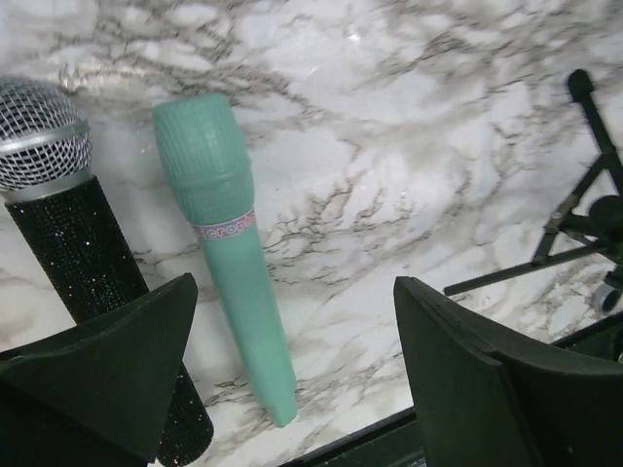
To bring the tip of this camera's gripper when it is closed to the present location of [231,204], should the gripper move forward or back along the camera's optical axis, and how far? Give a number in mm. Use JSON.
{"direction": "forward", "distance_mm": 46}

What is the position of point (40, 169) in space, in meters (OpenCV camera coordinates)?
(-0.114, -0.028, 0.156)

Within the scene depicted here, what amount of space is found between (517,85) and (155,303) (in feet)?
0.983

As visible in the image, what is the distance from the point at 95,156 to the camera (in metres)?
0.201

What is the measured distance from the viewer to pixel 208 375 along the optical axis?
0.881ft

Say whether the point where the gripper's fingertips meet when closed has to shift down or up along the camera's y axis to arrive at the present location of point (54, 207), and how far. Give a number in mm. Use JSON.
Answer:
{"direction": "up", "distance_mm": 32}

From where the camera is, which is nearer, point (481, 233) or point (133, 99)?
point (133, 99)

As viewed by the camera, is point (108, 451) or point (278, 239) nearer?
point (108, 451)

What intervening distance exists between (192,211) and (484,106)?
226 millimetres

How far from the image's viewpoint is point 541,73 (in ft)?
0.958

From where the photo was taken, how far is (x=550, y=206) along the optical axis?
0.343 m

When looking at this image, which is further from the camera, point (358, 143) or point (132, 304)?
point (358, 143)

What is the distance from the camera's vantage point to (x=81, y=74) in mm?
188

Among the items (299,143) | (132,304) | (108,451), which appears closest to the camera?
(108,451)

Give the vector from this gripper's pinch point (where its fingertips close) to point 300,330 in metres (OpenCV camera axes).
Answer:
(-0.004, 0.050, 0.136)

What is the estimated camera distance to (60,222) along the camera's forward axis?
0.562 feet

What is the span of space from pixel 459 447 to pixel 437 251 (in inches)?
9.27

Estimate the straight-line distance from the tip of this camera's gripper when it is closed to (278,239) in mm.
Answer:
109

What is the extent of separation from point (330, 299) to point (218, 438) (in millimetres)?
137

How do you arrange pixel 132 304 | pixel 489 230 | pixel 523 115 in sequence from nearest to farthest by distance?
pixel 132 304 < pixel 523 115 < pixel 489 230

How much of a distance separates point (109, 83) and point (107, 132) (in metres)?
0.025

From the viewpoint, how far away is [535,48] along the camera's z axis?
0.283 metres

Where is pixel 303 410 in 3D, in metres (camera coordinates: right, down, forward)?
(-0.009, 0.141, 0.312)

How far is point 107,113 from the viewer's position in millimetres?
197

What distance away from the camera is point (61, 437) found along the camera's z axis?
6.9 centimetres

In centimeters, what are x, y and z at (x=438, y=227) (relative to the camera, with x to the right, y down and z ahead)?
(9.9, -0.9, 30.2)

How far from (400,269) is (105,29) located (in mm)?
243
